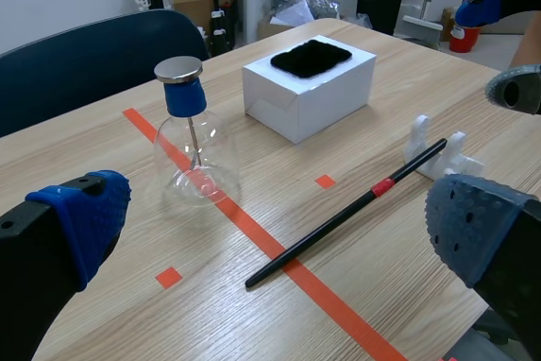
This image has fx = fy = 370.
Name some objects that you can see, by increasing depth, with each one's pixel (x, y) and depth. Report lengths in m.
clear glass flask: [195, 155], 0.387 m
white plastic holder: [451, 160], 0.421 m
white box: [295, 108], 0.470 m
red bucket: [463, 40], 2.249 m
cardboard box: [265, 29], 2.292 m

